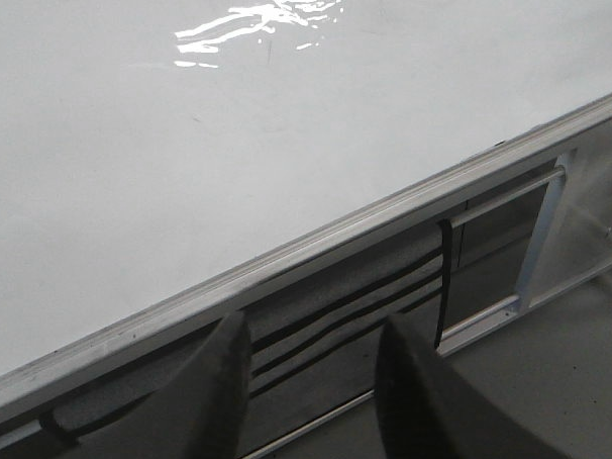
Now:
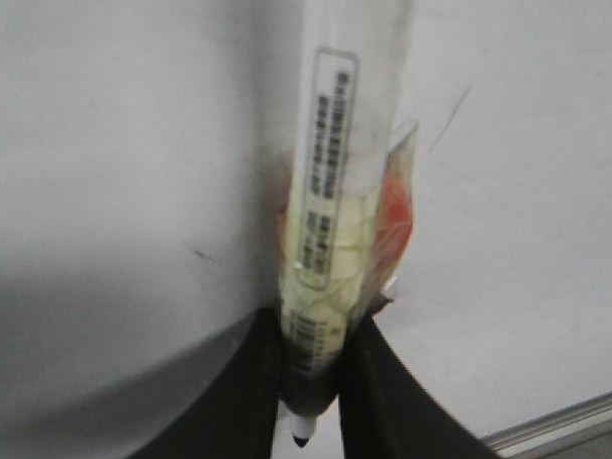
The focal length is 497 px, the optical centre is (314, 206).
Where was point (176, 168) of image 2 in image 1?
[178, 87]
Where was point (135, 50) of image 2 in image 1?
[158, 51]
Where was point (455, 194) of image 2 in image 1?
[284, 81]
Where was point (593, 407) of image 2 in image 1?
[422, 187]
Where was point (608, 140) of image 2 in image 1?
[339, 47]
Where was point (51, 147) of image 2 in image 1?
[141, 86]
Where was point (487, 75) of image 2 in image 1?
[274, 34]
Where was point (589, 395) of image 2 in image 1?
[415, 180]
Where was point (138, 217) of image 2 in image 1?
[171, 107]
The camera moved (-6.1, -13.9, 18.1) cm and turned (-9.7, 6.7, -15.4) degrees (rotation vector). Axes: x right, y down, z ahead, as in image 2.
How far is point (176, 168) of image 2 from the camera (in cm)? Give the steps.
Same point in image 1: (178, 87)
Lens distortion: small
Without the rotation = (178, 87) rotated by (9.7, -6.7, 15.4) degrees = (156, -57)
Disparity in y = -57 − 168 = -225 px
Pixels from centre = -57 − 206 = -263 px
Depth = (focal length × move down − pixels from centre × move ahead) ÷ disparity = (497 × (-13.9) − (-263) × 18.1) ÷ (-225) = (-6908.3 − (-4760.3)) ÷ (-225) = -2148 ÷ (-225) = 9.5 cm
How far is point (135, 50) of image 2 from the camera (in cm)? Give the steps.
Same point in image 1: (158, 51)
Lens distortion: small
Without the rotation = (158, 51) rotated by (9.7, -6.7, 15.4) degrees = (142, -106)
Disparity in y = -106 − 50 = -156 px
Pixels from centre = -106 − 206 = -312 px
Depth = (focal length × move down − pixels from centre × move ahead) ÷ disparity = (497 × (-13.9) − (-312) × 18.1) ÷ (-156) = (-6908.3 − (-5647.2)) ÷ (-156) = -1261.1 ÷ (-156) = 8.1 cm
